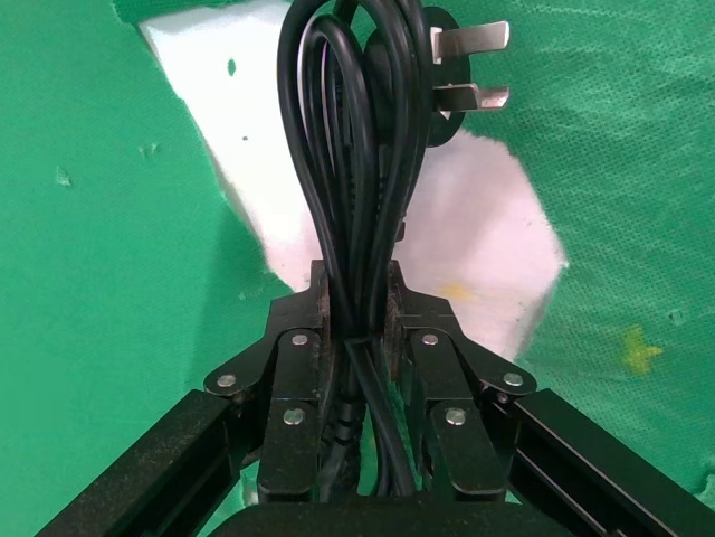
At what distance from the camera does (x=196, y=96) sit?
0.537 ft

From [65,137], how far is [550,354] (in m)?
0.191

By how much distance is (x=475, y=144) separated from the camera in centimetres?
14.6

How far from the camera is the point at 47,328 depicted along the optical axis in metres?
0.204

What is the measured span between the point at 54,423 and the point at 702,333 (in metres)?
0.258

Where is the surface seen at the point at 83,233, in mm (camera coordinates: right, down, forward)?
(-110, -14, 187)

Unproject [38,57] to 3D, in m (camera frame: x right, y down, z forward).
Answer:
(-0.119, -0.079, 0.174)

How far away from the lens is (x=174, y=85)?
0.539ft

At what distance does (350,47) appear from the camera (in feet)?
0.394

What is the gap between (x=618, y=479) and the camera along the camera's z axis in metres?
0.084

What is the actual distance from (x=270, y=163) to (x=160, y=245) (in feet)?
0.184

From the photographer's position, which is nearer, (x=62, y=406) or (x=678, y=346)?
(x=678, y=346)

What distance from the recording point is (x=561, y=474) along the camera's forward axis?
9.5 cm

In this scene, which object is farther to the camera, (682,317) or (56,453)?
(56,453)

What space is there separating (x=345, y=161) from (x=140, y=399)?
0.467 feet

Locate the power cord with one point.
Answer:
[355, 147]

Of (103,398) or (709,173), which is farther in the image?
(103,398)

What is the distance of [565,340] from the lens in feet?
0.511
